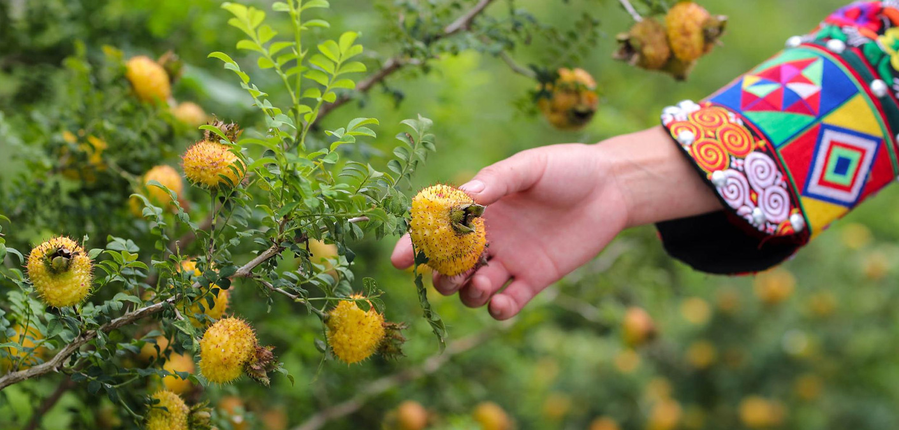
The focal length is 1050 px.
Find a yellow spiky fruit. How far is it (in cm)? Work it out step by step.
Pixel: (447, 229)
Edge pixels: (430, 186), (465, 271)
Apparent span = √((465 − 430)² + (271 − 186)²) = 92 px
Physical span ≈ 4.5 cm
Distance = focal length × physical span ÷ apparent span = 1050 × 4.5 ÷ 92 = 51.4 cm
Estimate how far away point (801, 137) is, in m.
0.675
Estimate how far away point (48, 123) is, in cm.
67.5
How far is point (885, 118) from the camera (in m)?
0.688
